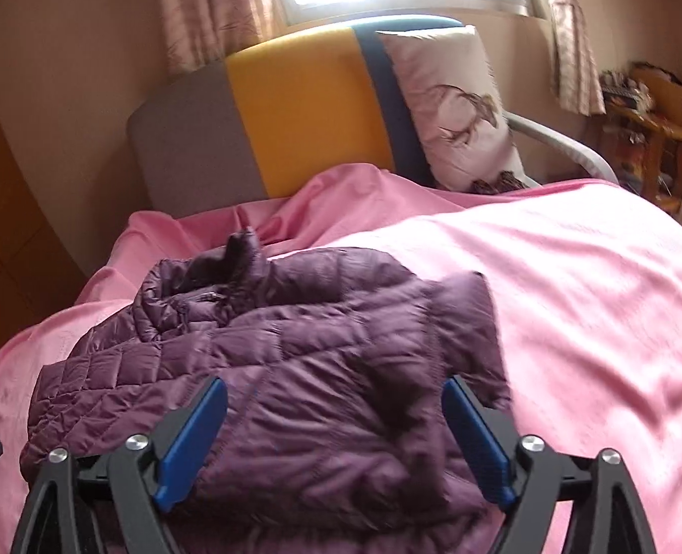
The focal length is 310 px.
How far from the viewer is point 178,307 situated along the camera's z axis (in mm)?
302

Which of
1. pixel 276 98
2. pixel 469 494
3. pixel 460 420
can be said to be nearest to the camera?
pixel 460 420

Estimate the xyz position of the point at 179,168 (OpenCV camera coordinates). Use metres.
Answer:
(-0.479, -0.336, 0.806)

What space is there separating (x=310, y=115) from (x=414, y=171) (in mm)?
338

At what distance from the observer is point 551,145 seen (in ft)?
2.02

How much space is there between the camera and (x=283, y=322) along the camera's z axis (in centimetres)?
23.7

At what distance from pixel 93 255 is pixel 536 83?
7.214 ft

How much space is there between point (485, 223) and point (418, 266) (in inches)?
4.18

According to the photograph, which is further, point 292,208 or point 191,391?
point 292,208

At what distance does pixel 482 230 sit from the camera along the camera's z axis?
319 millimetres

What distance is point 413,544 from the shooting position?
0.394ft

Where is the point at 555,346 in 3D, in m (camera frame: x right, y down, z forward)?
(0.176, 0.053, 0.205)

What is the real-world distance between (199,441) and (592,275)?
0.34 meters

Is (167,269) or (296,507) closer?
(296,507)

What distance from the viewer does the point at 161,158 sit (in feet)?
2.58

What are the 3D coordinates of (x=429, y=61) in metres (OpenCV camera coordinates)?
(0.233, -0.570, 0.647)

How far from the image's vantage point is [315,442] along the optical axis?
162mm

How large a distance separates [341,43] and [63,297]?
1.54 meters

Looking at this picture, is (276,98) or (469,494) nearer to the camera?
(469,494)

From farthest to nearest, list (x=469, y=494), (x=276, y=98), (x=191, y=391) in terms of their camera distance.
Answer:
(x=276, y=98), (x=191, y=391), (x=469, y=494)

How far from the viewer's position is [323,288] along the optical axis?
0.901ft

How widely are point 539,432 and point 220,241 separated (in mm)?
865

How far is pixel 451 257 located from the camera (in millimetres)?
302
